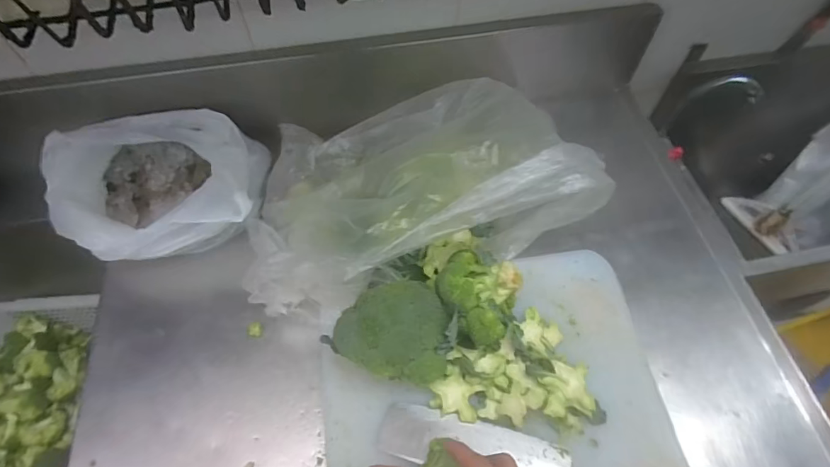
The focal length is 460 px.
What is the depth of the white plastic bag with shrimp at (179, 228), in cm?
63.7
